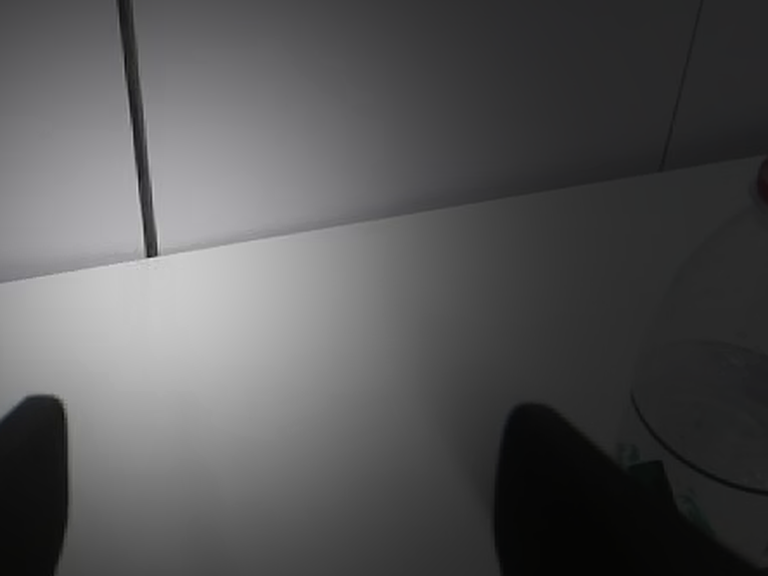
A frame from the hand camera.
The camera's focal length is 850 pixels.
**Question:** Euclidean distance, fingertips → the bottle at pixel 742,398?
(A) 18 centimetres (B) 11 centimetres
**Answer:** (A)

